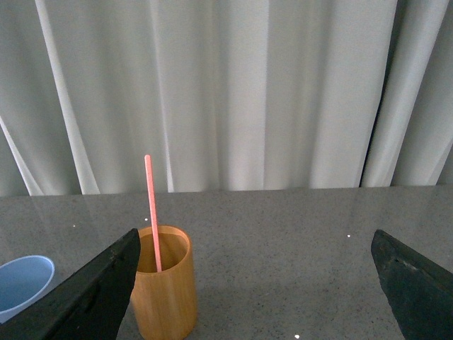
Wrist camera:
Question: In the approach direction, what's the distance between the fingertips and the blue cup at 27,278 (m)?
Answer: 0.160

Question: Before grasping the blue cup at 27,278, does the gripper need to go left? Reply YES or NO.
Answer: YES

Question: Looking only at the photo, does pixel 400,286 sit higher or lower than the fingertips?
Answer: lower

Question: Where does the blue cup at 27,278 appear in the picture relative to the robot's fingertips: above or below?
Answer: below

